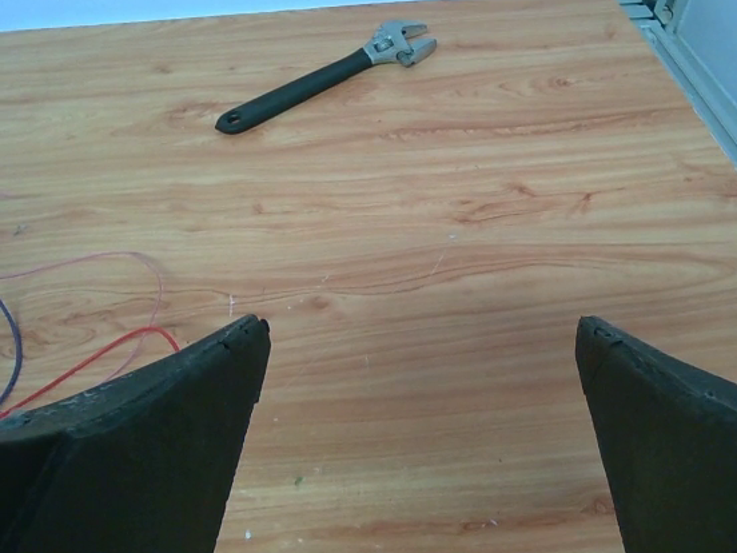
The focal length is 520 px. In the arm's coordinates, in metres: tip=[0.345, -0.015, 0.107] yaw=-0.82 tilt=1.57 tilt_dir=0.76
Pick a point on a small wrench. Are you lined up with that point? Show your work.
Small wrench: at (390, 46)
Spot straight below the gripper: (415, 451)
Gap right in the image ≈ -0.024 m
Gap up in the image ≈ 0.317 m
Image right, in the arm's axes = (cos(yaw), sin(yaw)) = (cos(-0.82), sin(-0.82)) = (0.682, -0.731)
Image up, in the arm's axes = (-sin(yaw), cos(yaw)) = (0.731, 0.682)
Move = gap right × image right + gap up × image up = -0.024 × (0.682, -0.731) + 0.317 × (0.731, 0.682) = (0.215, 0.234) m
Goal = tip + move = (0.345, -0.015) + (0.215, 0.234) = (0.560, 0.219) m
Length of the move = √(0.215² + 0.234²) = 0.318 m
Lined up (within 0.02 m)? 0.318 ≥ 0.02, so no
